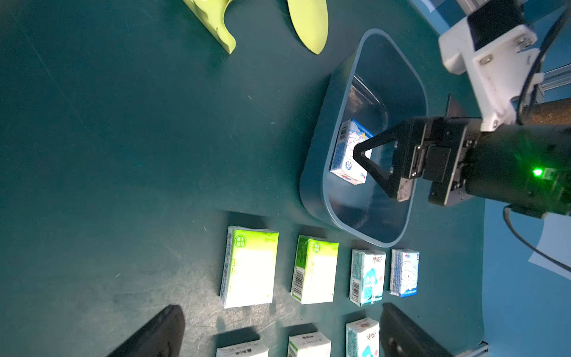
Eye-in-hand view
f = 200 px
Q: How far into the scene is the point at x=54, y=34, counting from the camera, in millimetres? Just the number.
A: 151
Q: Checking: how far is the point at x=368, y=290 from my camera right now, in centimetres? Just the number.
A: 29.0
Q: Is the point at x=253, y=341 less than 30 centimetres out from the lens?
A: yes
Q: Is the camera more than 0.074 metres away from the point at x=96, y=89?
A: yes
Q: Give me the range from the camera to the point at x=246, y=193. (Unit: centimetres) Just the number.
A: 22.5
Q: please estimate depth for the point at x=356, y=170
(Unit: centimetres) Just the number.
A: 27.2
